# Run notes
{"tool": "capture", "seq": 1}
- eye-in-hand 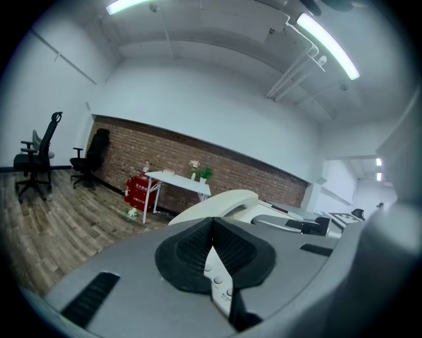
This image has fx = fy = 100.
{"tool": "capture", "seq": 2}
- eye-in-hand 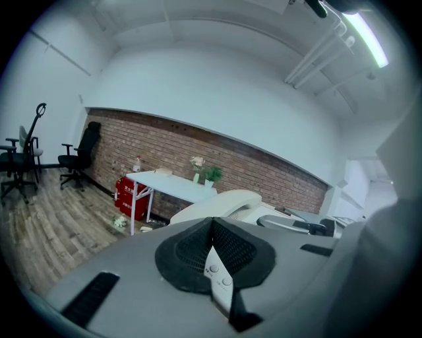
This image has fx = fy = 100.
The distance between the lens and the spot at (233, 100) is 1.11 metres.
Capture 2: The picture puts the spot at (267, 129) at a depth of 1.15 metres.
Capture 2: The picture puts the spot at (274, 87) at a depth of 1.11 metres.
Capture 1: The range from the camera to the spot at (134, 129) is 1.54 metres.
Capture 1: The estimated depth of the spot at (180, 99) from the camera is 1.47 metres.
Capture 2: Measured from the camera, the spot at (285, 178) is 1.33 metres away.
